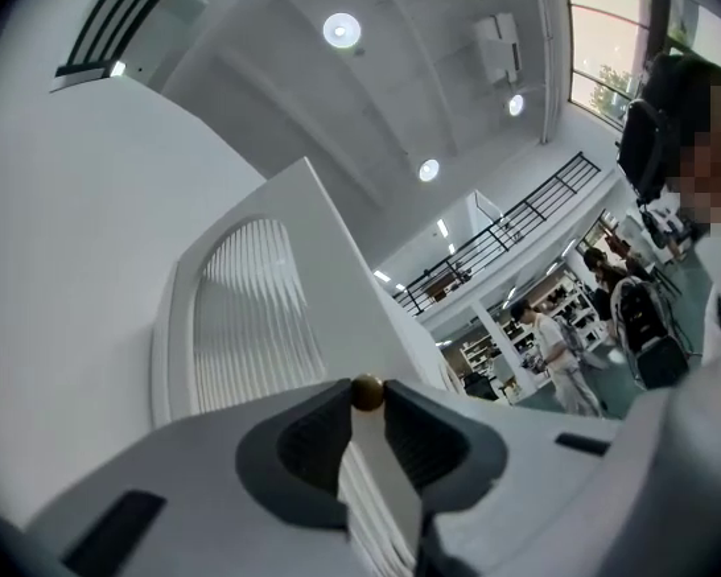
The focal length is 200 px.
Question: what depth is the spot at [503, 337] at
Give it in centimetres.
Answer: 362.2 cm

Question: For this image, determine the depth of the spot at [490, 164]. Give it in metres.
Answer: 4.765 m

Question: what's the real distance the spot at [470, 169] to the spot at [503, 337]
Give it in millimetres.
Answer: 4846 mm

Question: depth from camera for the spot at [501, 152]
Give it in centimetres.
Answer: 451.8 cm

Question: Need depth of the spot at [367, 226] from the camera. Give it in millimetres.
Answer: 5780 mm

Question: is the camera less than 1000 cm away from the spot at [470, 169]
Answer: yes

